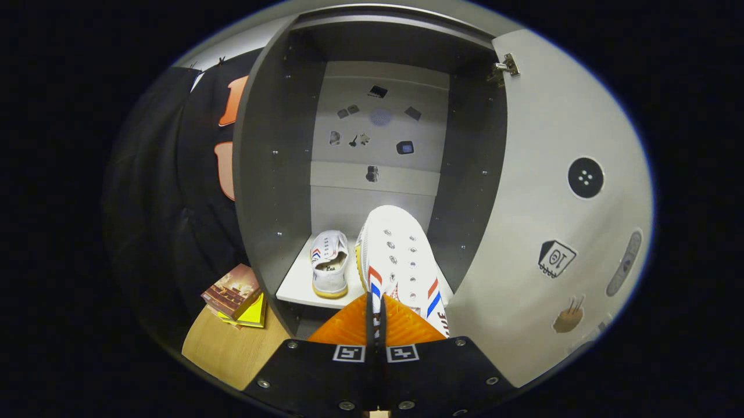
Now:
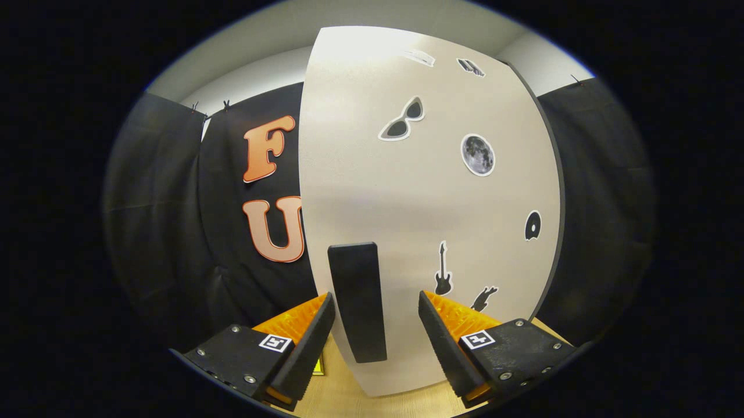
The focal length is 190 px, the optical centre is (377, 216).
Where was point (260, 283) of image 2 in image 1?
[222, 226]
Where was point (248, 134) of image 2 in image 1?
[232, 83]
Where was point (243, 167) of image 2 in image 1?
[221, 113]
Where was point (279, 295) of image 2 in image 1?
[239, 238]
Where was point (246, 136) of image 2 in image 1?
[230, 85]
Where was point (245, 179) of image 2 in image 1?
[220, 123]
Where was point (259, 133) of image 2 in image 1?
[240, 82]
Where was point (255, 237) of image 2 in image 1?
[221, 178]
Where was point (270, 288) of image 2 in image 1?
[230, 230]
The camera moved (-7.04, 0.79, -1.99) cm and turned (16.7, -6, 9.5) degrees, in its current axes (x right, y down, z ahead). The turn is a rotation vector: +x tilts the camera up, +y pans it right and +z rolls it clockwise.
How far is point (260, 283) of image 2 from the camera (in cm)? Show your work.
Match in image 1: (222, 226)
Lens distortion: too large to triangulate
Depth ≈ 63.1 cm
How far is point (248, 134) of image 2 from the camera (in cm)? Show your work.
Match in image 1: (232, 83)
Lens distortion: too large to triangulate
Depth ≈ 60.3 cm
